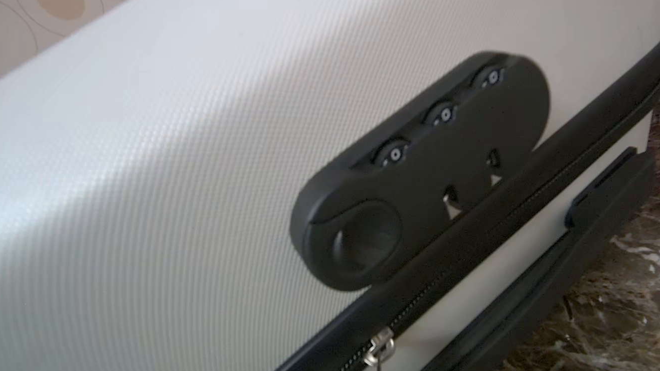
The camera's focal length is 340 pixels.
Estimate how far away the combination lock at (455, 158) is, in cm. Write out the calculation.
Physical size ~ 9.3 cm
Edges: (309, 268), (547, 90)
Size in pixels = sqrt((547 - 309)**2 + (268 - 90)**2) = 297 px
Depth = focal length * physical size / size in pixels = 340 * 9.3 / 297 = 10.6 cm
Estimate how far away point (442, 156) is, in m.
0.099
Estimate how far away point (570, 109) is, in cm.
12.9
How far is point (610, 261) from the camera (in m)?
0.209
